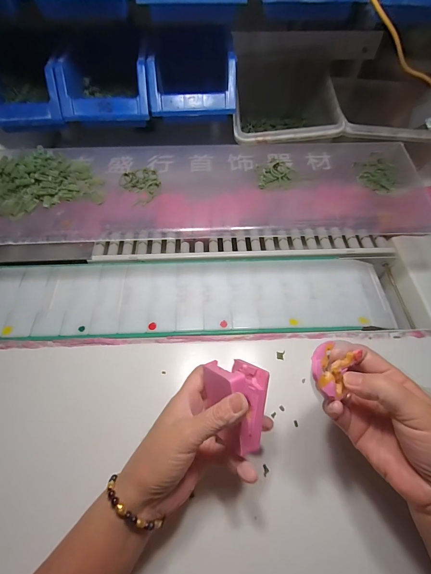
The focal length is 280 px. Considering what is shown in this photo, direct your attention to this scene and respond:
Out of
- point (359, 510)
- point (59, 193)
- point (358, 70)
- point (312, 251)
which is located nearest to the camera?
point (359, 510)

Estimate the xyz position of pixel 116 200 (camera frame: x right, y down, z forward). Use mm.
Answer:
(-129, -113, 372)

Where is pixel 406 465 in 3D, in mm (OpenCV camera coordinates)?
(145, 135, 216)

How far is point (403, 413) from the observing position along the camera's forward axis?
0.681 ft

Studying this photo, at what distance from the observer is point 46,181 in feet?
1.221

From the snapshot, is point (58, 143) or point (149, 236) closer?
point (149, 236)

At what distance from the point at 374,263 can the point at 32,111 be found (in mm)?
579

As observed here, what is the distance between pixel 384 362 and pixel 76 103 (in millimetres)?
501

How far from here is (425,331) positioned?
1.285 ft

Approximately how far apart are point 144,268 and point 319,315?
10.40 inches

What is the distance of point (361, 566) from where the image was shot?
0.872 ft

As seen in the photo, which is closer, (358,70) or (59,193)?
(59,193)

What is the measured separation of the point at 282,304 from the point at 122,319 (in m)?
0.222

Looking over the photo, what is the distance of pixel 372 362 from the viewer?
251 millimetres

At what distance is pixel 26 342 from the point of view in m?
0.378

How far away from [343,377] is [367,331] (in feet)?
0.620

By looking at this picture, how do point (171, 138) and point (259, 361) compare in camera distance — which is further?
point (171, 138)

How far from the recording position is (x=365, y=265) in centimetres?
44.7

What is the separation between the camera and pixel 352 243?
1.567ft

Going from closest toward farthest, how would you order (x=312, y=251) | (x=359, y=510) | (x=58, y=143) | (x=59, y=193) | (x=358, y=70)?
(x=359, y=510)
(x=59, y=193)
(x=312, y=251)
(x=358, y=70)
(x=58, y=143)

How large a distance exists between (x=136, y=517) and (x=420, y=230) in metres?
0.507

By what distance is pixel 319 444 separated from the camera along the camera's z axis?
319mm

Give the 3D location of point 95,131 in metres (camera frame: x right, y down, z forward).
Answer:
(-0.262, -0.340, 0.621)
